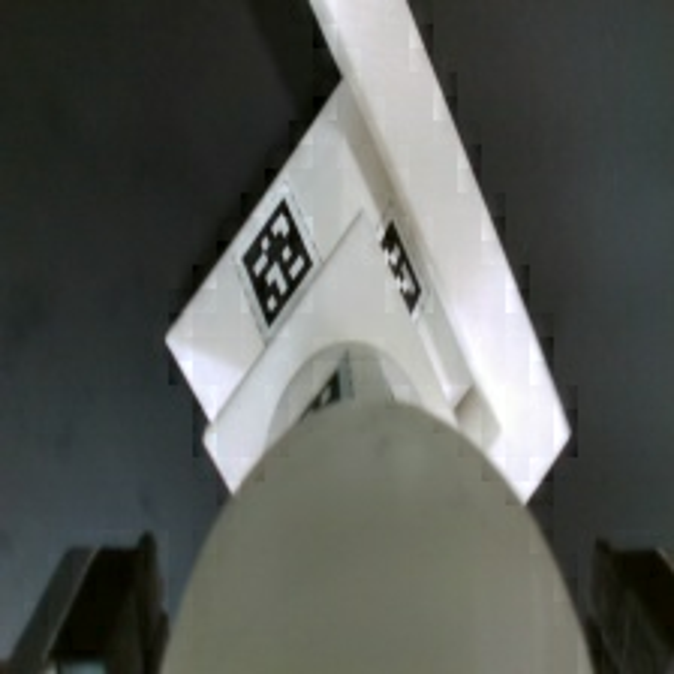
Prompt: Please report the distance between the lens and the surface at (546,467). In inches, please. Leave out the unit.
Response: 7.0

Prompt: For this image, determine the depth of the surface at (630,148). In inches, please. Leave out the unit.
Response: 7.7

Prompt: What is the depth value of the surface at (31,461), in inches? Leave out the unit.
Response: 7.2

Prompt: If I drew a straight line from the surface at (31,461) to the surface at (139,531), how long would it be, in inches? Leave out the unit.
Response: 1.7

Prompt: How far is the surface at (278,176) from where the picture was taken, in inches? Leave out the unit.
Response: 6.8

